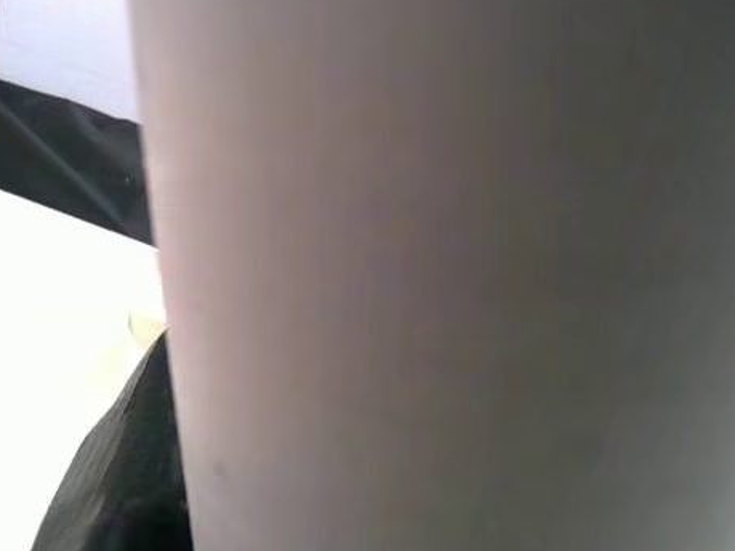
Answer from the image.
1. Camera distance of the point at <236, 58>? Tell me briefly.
Maybe 5 centimeters.
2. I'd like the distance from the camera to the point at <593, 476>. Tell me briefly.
It's 6 centimeters away.
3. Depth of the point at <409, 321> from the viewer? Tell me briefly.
The point at <409, 321> sits about 5 centimeters away.
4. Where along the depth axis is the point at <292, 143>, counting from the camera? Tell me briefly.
Somewhere near 5 centimeters.
